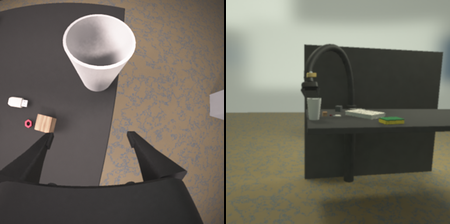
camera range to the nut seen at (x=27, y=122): 20.3 centimeters
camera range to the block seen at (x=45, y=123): 18.8 centimeters
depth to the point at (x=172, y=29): 109.0 centimeters
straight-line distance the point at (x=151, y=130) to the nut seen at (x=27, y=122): 83.9 centimeters
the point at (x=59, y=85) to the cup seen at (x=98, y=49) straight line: 9.6 centimeters
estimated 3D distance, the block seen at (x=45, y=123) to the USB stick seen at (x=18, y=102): 7.8 centimeters
